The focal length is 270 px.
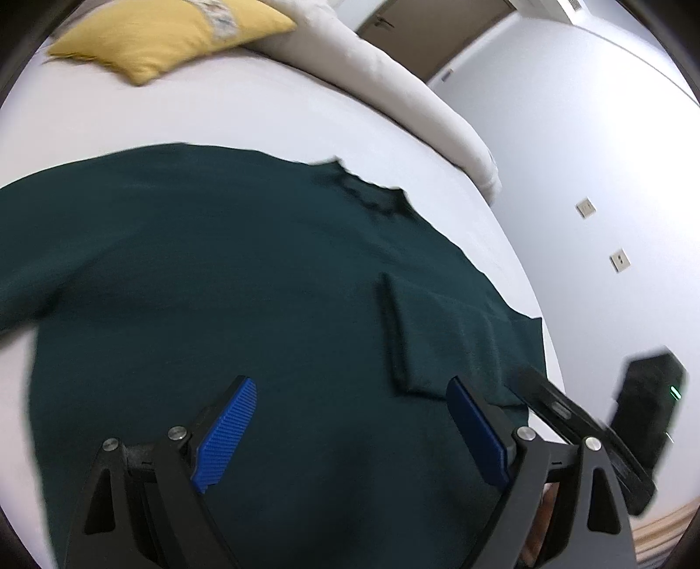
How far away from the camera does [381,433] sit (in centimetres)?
15.1

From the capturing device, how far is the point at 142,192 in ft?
0.402

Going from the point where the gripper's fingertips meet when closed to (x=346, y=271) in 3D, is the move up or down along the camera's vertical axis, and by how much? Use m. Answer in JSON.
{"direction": "up", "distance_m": 0.058}

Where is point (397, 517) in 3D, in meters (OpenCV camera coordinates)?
(0.030, 0.133, 0.125)

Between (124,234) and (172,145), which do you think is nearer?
(124,234)

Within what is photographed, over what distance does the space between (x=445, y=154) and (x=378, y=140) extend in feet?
1.099

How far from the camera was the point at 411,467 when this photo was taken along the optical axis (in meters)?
0.150

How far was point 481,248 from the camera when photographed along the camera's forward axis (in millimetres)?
441

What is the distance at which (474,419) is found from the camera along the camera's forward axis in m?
0.083

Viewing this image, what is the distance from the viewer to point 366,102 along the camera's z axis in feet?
1.730

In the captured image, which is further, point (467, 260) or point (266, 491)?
point (467, 260)

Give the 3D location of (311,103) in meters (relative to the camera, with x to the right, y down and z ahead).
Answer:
(-0.064, -0.335, 0.359)

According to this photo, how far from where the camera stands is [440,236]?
330 millimetres

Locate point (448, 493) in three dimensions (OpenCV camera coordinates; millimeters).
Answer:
(74, 142, 153)

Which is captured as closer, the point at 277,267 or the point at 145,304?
the point at 145,304

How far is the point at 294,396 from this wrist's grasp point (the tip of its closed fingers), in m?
0.032

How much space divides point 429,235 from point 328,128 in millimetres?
220

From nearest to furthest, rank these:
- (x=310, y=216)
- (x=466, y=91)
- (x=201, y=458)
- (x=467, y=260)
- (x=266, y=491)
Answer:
(x=201, y=458)
(x=266, y=491)
(x=310, y=216)
(x=467, y=260)
(x=466, y=91)

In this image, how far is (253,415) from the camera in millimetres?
116

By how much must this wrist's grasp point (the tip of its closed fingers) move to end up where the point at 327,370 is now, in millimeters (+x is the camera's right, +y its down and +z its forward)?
(-12, 4, 21)

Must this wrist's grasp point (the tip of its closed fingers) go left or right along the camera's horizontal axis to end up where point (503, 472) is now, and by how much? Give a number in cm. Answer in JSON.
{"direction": "right", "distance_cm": 4.6}

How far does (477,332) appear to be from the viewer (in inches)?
10.33

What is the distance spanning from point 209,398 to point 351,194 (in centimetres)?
23.0

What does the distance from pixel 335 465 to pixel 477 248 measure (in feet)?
1.395

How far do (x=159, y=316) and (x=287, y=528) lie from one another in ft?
0.395

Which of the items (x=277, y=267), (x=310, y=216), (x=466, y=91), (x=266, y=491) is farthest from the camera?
(x=466, y=91)

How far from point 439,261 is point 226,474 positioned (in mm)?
287
